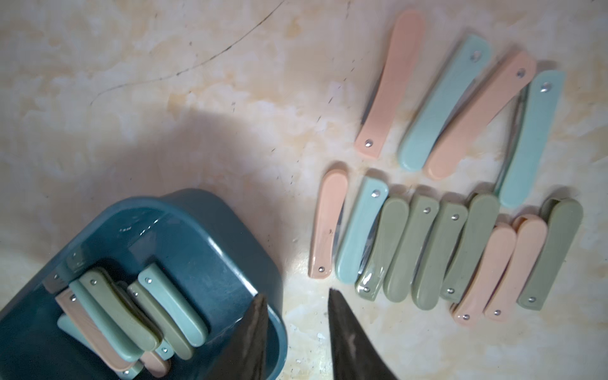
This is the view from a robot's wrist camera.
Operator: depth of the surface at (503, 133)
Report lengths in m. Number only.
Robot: 0.170
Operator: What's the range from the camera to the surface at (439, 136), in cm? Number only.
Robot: 17.0
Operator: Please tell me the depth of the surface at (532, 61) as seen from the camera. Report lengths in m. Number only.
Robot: 0.152
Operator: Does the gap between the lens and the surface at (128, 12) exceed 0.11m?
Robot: Yes
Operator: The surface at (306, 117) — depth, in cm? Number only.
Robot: 17.8
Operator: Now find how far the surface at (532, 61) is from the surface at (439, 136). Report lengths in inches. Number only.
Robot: 2.9
